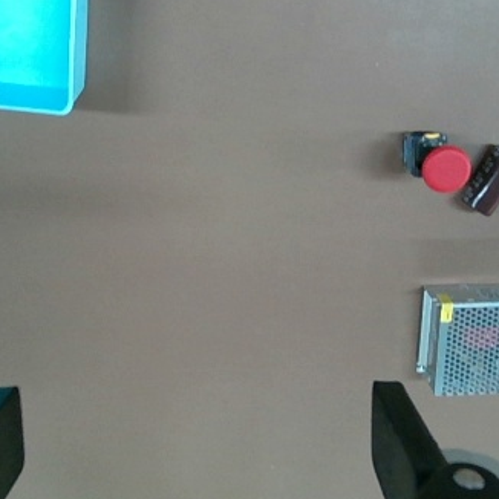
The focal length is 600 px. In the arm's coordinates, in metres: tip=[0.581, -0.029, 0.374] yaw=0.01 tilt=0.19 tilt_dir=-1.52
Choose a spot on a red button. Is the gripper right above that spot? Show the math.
Red button: at (449, 163)
Going straight down, the gripper lands at: (221, 126)
Offset right in the picture: about 0.180 m
Offset up in the picture: about -0.019 m
Picture right, in the arm's axes = (cos(yaw), sin(yaw)) = (cos(0.01), sin(0.01)) = (1.000, 0.010)
Picture up, in the arm's axes = (-sin(yaw), cos(yaw)) = (-0.010, 1.000)
Move = offset right * picture right + offset up * picture up = 0.180 * (1.000, 0.010) + (-0.019) * (-0.010, 1.000) = (0.180, -0.017) m
Goal = tip + move = (0.581, -0.029) + (0.180, -0.017) = (0.761, -0.046) m
Length of the move = sqrt(0.180^2 + (-0.017)^2) = 0.181 m
Lined up (within 0.02 m)? 0.181 >= 0.02, so no
